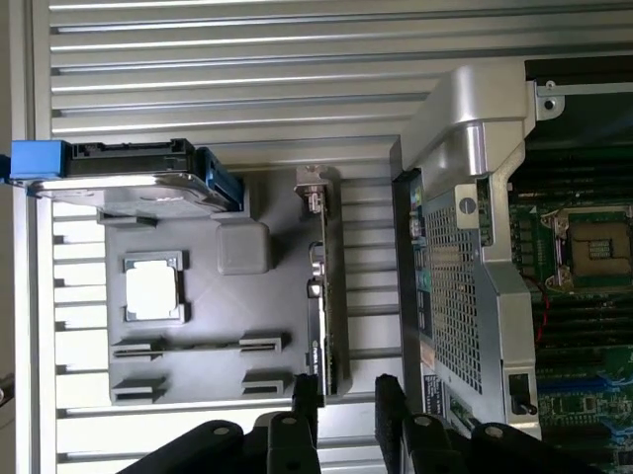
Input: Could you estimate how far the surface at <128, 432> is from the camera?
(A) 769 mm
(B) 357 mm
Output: (B)
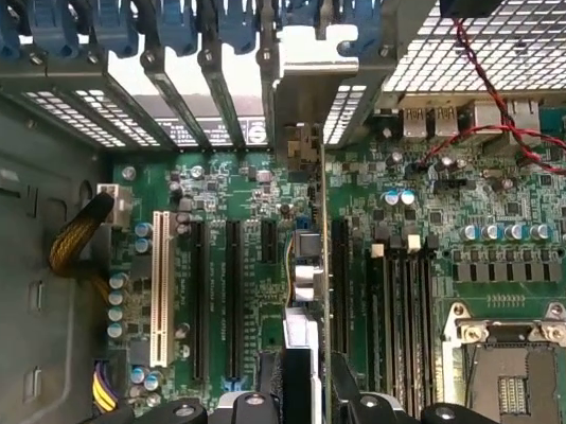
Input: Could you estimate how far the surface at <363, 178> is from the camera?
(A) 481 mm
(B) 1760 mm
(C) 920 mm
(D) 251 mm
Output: (D)
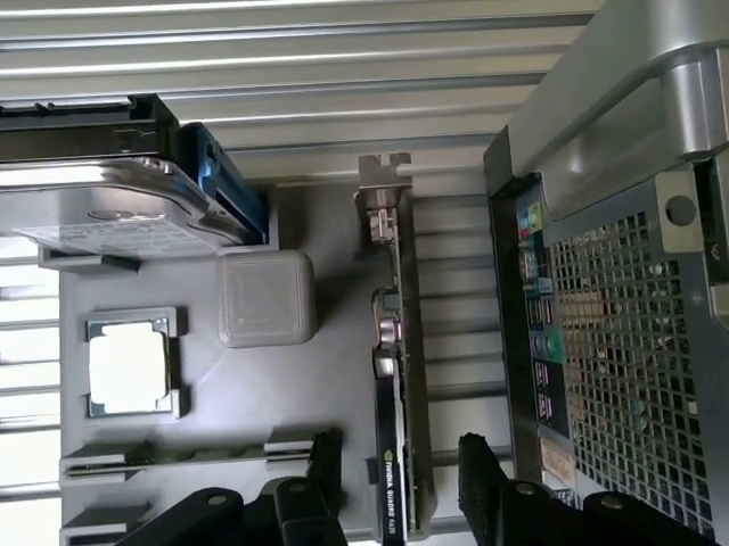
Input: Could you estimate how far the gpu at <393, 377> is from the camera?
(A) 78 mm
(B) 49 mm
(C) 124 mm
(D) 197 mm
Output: (D)
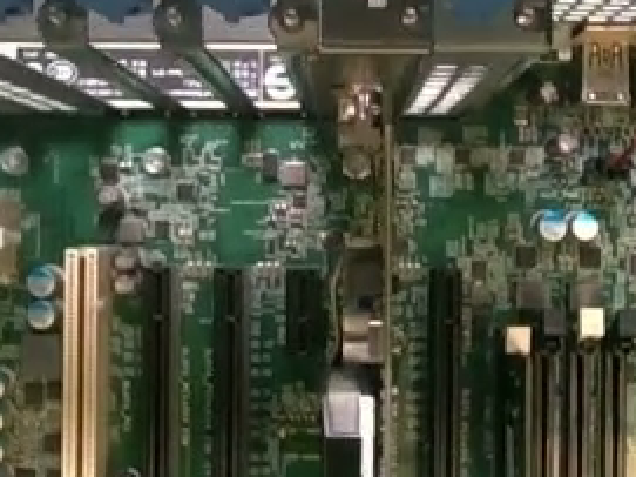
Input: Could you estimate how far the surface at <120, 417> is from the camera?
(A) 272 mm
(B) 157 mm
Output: (A)
